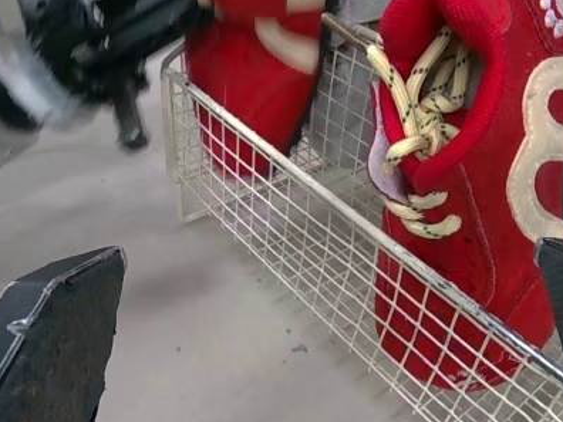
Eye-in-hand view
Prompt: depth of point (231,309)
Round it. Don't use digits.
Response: Twenty-nine centimetres

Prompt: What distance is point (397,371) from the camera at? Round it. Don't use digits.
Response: Twenty-seven centimetres

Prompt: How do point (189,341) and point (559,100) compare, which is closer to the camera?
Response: Point (559,100)

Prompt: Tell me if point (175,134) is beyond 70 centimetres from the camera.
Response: No

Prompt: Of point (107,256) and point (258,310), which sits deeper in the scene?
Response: Point (258,310)

